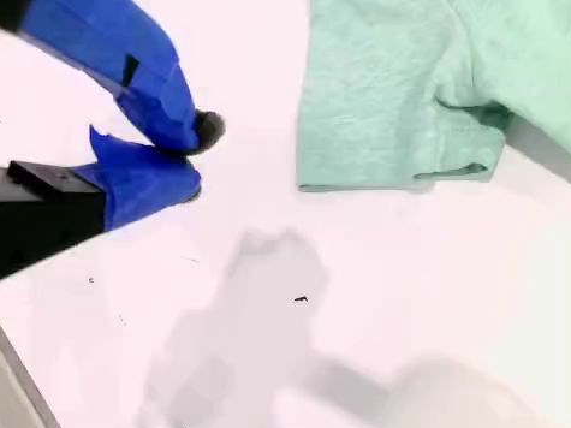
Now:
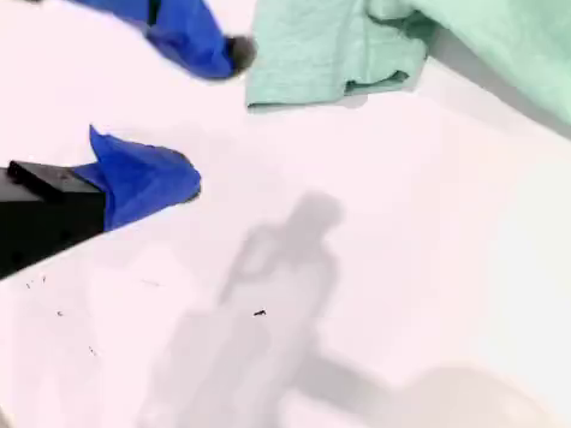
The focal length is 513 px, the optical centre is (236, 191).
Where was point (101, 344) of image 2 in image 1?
[125, 313]
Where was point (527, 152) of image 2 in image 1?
out of view
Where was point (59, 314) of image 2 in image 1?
[84, 280]
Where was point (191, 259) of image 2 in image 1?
[223, 235]
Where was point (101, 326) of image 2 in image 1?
[126, 295]
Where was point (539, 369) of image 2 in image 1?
out of view
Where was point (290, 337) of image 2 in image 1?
[322, 322]
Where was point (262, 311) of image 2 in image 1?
[295, 295]
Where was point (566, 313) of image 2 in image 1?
out of view
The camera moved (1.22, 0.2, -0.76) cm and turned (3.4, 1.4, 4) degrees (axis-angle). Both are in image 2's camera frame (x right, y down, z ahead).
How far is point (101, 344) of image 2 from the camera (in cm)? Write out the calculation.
Same point in image 1: (125, 313)
Lens distortion: too large to triangulate
Depth by eye ≈ 28.7 cm
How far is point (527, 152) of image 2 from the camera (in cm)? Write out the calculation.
Same point in image 1: out of view, so can't triangulate
Depth by eye ≈ 17.8 cm
